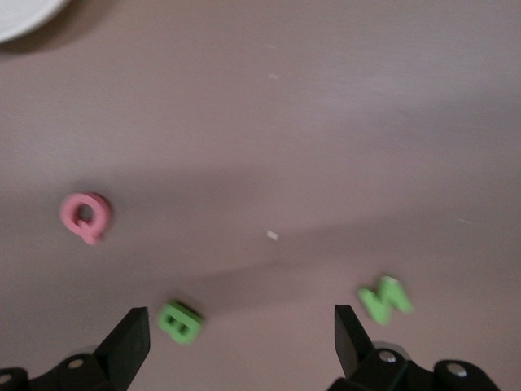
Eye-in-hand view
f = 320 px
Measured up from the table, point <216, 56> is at 0 in.
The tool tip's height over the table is 3 in.
